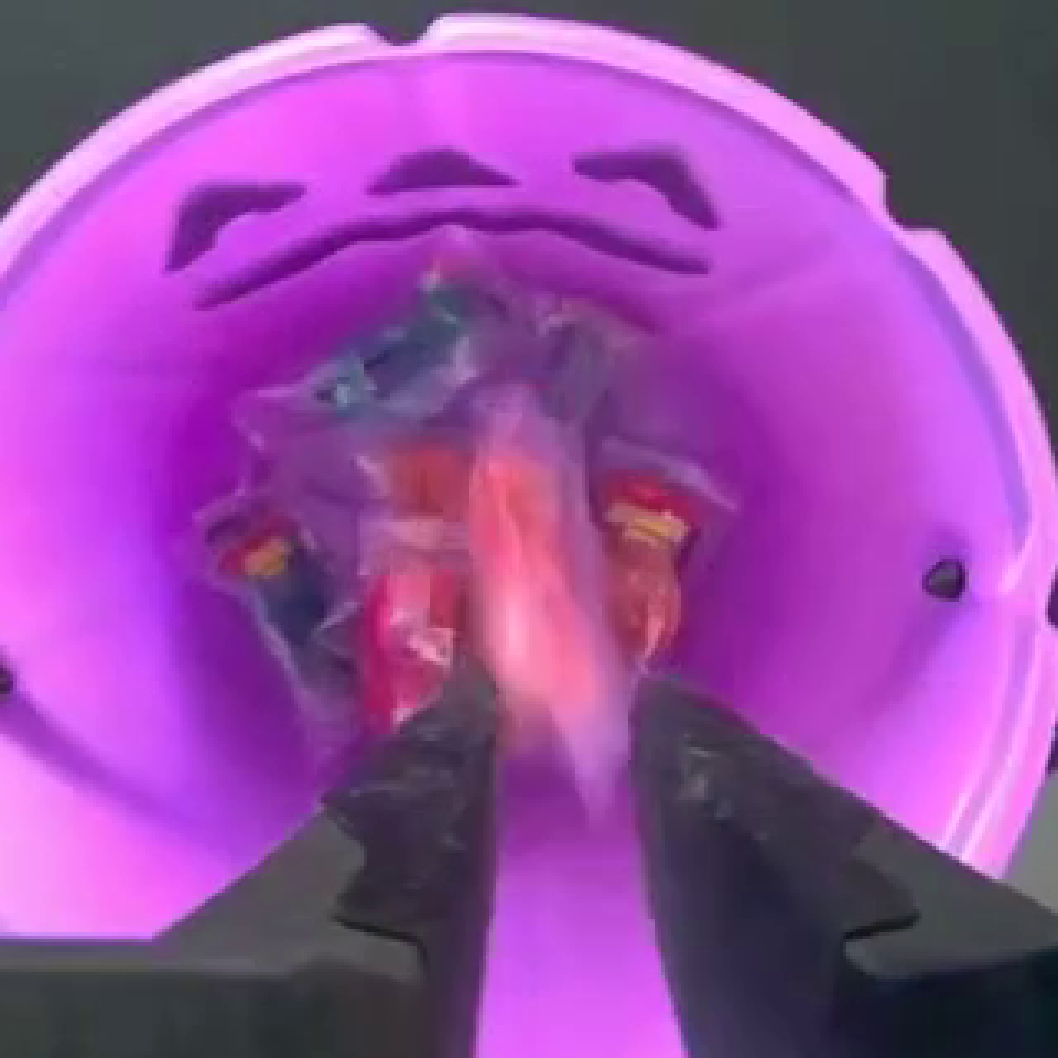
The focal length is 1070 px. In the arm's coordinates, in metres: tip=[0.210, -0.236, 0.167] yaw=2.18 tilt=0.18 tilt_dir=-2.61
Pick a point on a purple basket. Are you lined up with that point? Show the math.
Purple basket: at (77, 371)
Where the gripper would land: (509, 502)
Offset right in the image ~ -0.077 m
Offset up in the image ~ 0.036 m
Image right, in the arm's axes = (cos(yaw), sin(yaw)) = (cos(2.18), sin(2.18)) = (-0.572, 0.820)
Image up, in the arm's axes = (-sin(yaw), cos(yaw)) = (-0.820, -0.572)
Move = offset right * image right + offset up * image up = -0.077 * (-0.572, 0.820) + 0.036 * (-0.820, -0.572) = (0.015, -0.084) m
Goal = tip + move = (0.210, -0.236) + (0.015, -0.084) = (0.225, -0.320) m
Distance to move = sqrt(0.015**2 + (-0.084)**2) = 0.085 m
Lined up (within 0.02 m)? 0.085 >= 0.02, so no
